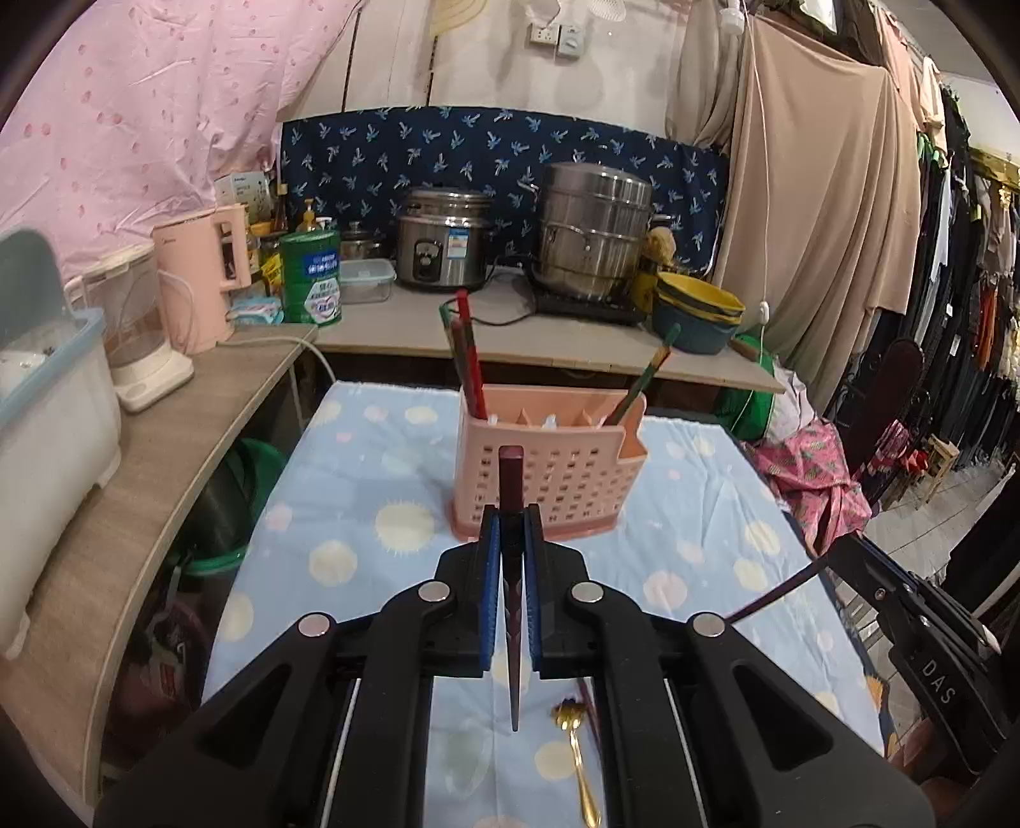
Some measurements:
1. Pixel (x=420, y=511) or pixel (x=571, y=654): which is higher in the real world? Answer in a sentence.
It's pixel (x=571, y=654).
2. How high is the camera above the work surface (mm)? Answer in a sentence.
It's 327 mm up.
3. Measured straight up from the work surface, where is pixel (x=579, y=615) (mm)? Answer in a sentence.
It's 255 mm up.
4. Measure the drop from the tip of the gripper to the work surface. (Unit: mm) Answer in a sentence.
The drop is 223 mm.
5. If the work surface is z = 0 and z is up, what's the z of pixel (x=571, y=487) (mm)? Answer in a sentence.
It's 71 mm up.
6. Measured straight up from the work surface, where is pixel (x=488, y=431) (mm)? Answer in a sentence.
Its height is 135 mm.
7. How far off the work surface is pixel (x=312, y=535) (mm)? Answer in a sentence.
It's 0 mm up.
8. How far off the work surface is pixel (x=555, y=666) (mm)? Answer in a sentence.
It's 253 mm up.
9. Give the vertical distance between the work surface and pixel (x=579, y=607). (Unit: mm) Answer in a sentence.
It's 257 mm up.
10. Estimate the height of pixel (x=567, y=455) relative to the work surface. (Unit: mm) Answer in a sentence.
Its height is 112 mm.
